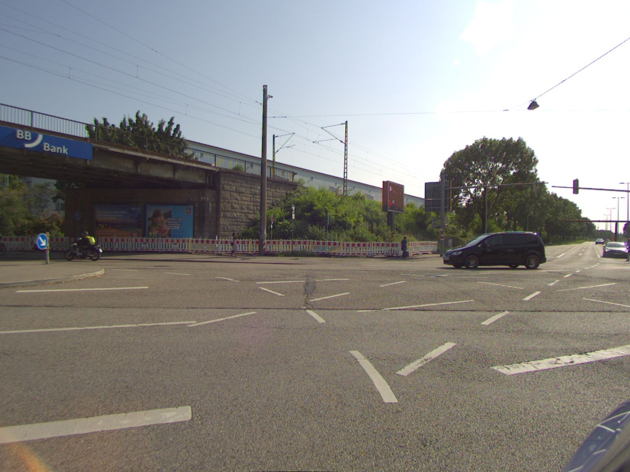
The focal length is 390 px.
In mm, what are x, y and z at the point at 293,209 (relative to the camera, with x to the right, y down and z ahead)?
(-1552, -1845, 27675)

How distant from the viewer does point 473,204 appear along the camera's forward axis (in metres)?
46.1

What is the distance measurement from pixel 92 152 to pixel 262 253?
39.8ft

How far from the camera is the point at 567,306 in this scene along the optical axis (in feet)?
25.7

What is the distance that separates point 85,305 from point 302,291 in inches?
183

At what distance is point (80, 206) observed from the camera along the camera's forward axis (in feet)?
94.3

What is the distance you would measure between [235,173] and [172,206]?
5.43 meters

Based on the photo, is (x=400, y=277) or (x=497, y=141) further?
(x=497, y=141)

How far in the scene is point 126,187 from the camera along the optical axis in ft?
94.3

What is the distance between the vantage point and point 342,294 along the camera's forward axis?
9.00m

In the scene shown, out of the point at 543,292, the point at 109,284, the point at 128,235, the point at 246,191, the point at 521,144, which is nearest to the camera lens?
the point at 543,292

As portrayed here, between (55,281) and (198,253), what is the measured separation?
1649 centimetres

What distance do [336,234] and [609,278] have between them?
18887 mm

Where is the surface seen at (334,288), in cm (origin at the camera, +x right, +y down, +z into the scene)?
(49, 128, 991)

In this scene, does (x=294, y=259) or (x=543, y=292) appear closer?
(x=543, y=292)

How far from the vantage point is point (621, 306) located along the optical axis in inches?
312

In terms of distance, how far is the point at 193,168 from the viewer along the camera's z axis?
94.3 ft

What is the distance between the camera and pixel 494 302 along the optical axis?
27.1 ft

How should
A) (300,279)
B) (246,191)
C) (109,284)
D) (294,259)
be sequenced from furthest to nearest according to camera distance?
(246,191) → (294,259) → (300,279) → (109,284)

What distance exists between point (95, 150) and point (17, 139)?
4006 mm

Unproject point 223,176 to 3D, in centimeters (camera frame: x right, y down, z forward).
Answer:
(-708, -440, 2980)

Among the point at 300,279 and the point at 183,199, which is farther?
the point at 183,199

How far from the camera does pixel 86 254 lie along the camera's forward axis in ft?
69.0
